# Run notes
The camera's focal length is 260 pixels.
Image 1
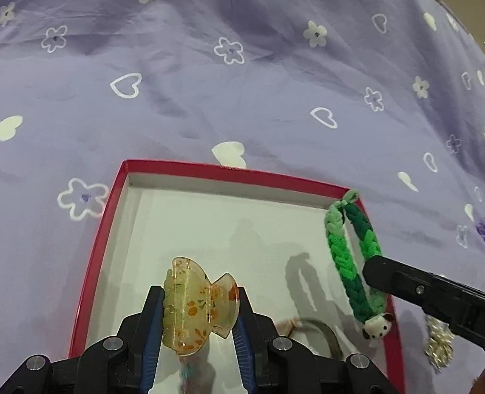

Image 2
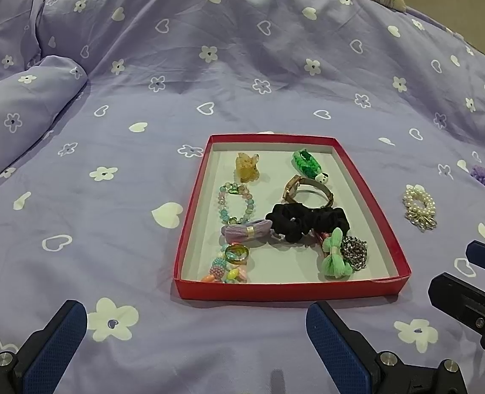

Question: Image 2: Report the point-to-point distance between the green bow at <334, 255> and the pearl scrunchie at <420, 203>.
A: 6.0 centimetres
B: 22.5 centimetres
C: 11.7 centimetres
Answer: B

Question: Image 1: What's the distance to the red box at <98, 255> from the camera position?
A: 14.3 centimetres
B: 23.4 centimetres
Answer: A

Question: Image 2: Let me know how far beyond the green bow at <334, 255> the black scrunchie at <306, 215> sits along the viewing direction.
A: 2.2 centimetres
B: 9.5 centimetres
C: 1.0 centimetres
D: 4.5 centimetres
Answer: D

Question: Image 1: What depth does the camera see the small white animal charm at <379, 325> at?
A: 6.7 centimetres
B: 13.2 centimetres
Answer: B

